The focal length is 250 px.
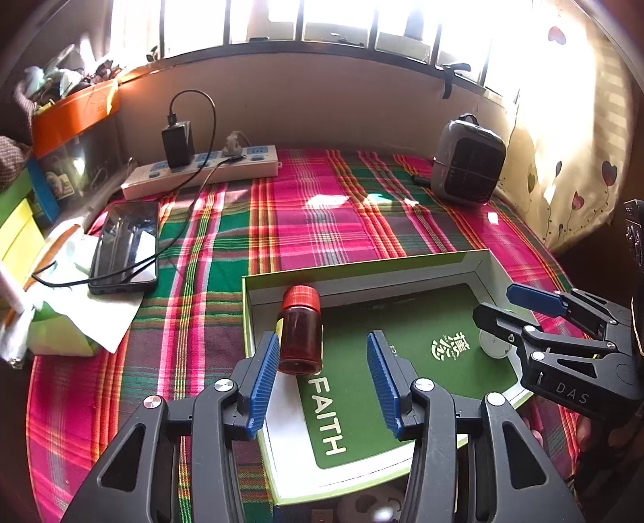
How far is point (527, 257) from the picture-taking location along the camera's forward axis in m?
0.282

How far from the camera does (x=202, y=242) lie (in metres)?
0.234

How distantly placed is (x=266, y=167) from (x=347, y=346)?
0.897ft

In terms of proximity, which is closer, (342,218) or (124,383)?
(124,383)

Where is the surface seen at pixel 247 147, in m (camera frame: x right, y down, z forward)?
(-0.134, -0.229, 0.393)

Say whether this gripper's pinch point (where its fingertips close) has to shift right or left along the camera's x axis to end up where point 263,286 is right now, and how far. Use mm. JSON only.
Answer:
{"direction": "left", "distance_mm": 41}

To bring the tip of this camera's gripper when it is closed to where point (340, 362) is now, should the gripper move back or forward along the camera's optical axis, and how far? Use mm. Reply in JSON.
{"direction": "forward", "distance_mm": 36}

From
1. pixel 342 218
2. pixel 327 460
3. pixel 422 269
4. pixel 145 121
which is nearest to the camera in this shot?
pixel 327 460

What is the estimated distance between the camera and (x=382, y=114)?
0.418 metres

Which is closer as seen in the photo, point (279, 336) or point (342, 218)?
point (279, 336)

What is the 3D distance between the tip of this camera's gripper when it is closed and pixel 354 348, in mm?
54

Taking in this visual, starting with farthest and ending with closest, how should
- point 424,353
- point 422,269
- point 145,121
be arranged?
point 145,121, point 422,269, point 424,353

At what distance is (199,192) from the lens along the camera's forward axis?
11.57 inches

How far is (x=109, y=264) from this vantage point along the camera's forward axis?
0.171 metres

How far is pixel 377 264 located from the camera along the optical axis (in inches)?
7.49

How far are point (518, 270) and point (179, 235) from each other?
1.396 feet

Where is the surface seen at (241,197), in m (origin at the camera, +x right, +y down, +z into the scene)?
(-0.101, -0.097, 0.293)

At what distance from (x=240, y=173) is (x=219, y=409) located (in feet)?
1.077

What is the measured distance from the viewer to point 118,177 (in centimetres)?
34.9

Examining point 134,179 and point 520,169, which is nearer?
point 134,179

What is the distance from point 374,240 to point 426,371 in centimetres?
14.6

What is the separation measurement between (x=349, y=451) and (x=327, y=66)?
1.773 feet

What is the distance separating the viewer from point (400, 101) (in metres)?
0.397

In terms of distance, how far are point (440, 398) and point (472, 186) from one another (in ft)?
1.183

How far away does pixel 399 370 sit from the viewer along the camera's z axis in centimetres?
8.5

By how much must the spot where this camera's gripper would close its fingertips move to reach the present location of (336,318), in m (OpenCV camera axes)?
(0.012, 0.000, 0.060)

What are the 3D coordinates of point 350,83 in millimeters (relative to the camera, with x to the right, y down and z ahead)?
(56, -363, 368)
